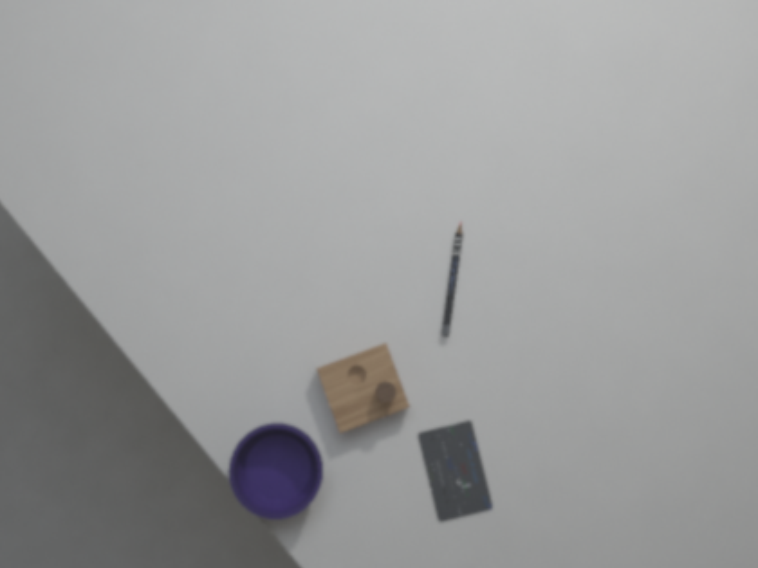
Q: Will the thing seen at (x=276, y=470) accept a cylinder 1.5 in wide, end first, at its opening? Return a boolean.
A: true
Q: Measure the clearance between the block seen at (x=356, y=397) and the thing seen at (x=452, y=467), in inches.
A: roughly 1.0 in
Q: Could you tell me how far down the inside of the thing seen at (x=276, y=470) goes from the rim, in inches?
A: roughly 1.1 in
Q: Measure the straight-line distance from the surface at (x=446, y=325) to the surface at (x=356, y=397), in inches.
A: roughly 4.4 in
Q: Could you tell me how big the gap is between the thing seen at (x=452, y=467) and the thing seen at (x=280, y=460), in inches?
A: roughly 3.7 in
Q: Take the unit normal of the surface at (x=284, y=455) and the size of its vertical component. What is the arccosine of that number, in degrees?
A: roughly 0°
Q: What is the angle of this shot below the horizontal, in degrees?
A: roughly 84°
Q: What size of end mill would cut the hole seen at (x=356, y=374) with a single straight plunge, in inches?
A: roughly 0.7 in
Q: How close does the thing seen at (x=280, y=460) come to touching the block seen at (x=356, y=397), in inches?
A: roughly 0.9 in
